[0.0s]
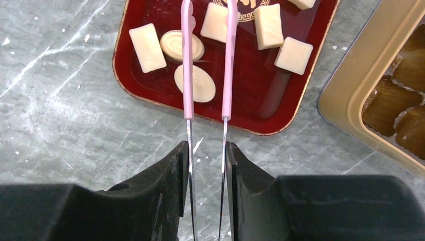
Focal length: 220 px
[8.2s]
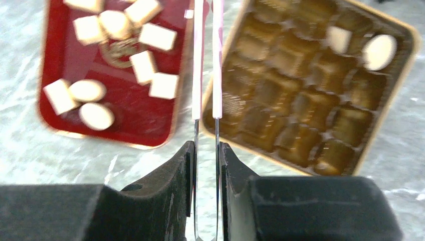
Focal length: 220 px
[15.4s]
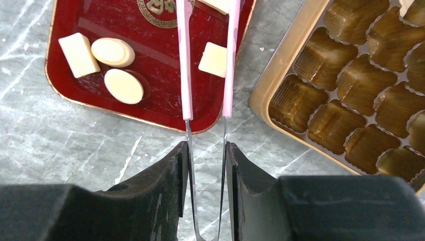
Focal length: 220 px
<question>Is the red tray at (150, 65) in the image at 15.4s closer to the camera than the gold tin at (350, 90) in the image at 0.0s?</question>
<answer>No.</answer>
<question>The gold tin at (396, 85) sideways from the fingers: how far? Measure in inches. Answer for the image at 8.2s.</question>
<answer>right 7.5</answer>
